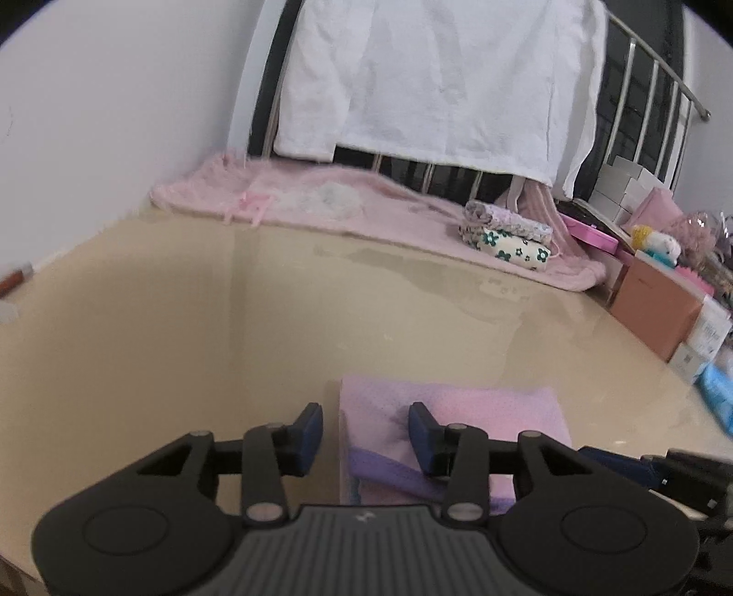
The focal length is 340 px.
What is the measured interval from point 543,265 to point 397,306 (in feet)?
1.34

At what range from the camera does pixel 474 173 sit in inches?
31.27

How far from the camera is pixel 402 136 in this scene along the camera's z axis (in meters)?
0.68

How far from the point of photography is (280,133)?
24.92 inches

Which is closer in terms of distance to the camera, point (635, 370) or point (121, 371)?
point (121, 371)

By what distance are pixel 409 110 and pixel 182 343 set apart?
0.70m

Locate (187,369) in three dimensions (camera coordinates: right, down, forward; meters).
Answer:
(-0.108, 0.022, 0.188)

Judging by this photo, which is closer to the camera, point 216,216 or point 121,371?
point 121,371

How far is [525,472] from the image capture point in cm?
8.1

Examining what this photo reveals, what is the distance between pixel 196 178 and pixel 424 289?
490 mm

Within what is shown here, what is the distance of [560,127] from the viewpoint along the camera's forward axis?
25.42 inches

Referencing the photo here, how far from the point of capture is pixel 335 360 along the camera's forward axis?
233 millimetres

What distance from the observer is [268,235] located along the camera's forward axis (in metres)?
0.43

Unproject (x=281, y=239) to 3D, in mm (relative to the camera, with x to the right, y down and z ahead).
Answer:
(-109, -122, 425)

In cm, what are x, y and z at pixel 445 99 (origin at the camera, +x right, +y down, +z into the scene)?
(18.2, -53.3, 63.2)

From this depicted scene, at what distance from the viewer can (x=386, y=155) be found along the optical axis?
760mm

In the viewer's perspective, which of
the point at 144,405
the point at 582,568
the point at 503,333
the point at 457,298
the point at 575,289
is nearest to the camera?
the point at 582,568

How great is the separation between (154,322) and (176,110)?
0.47 meters

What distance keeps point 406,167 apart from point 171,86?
58.0 cm

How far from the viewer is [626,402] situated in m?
0.28

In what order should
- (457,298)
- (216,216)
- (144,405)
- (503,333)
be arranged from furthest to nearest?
1. (216,216)
2. (457,298)
3. (503,333)
4. (144,405)

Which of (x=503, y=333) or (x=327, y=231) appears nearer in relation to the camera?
(x=503, y=333)

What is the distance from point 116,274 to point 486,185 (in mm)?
848
